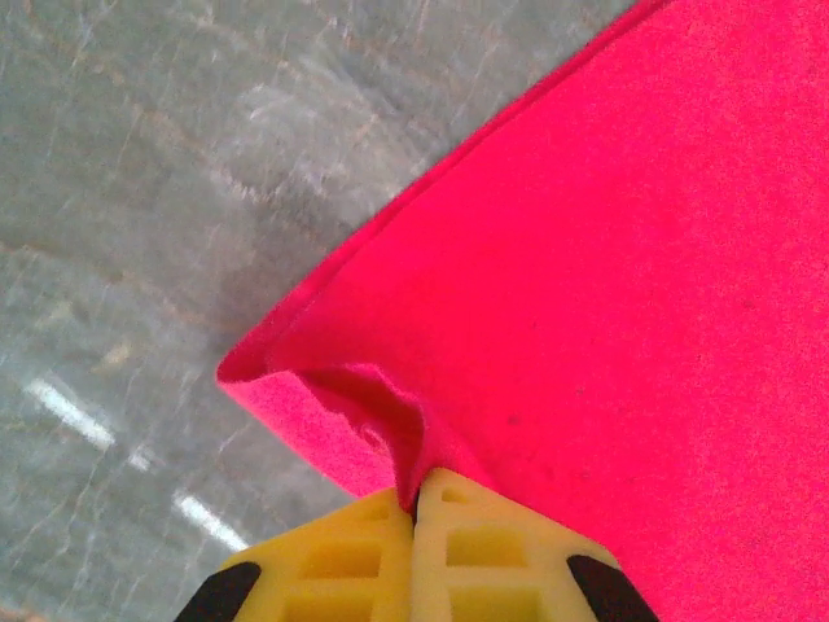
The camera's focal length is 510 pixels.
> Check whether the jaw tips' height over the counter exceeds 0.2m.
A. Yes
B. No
B.
